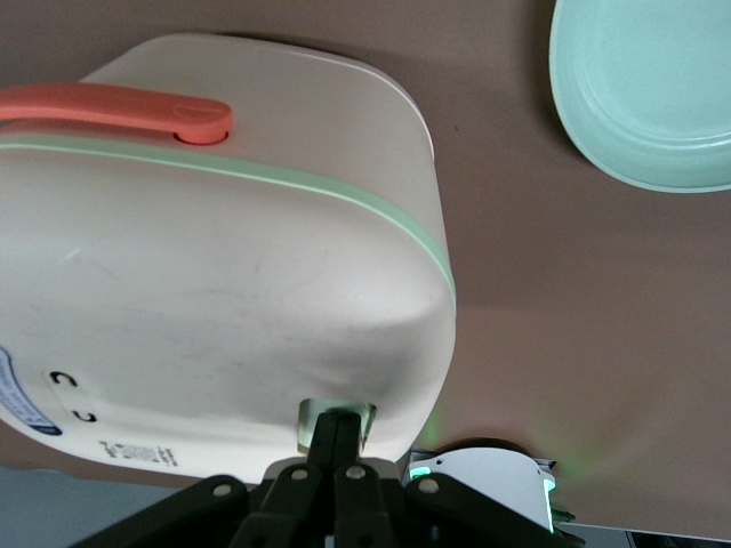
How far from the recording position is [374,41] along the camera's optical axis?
0.240 meters

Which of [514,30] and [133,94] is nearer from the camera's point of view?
[133,94]

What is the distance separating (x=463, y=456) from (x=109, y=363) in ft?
1.550

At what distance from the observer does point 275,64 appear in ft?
0.674

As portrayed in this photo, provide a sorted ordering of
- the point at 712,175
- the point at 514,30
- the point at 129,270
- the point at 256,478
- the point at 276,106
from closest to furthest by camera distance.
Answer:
the point at 129,270 → the point at 276,106 → the point at 256,478 → the point at 514,30 → the point at 712,175

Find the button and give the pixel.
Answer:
(308,420)

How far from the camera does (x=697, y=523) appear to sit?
2.185 feet

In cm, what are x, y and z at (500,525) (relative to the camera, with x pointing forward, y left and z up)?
(8.7, -2.6, -5.0)

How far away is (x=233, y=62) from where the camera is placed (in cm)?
19.9

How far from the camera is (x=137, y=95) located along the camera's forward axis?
134mm

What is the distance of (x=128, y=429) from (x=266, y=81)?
15.1 centimetres

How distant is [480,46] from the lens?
237 mm

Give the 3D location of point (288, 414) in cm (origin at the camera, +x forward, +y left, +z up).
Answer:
(15.3, 2.9, -4.9)

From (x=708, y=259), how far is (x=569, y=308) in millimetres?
104

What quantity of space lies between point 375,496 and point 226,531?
0.033 meters

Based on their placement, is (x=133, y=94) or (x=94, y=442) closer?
(x=133, y=94)

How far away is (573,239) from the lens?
1.053ft

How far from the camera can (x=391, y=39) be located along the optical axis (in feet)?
0.782
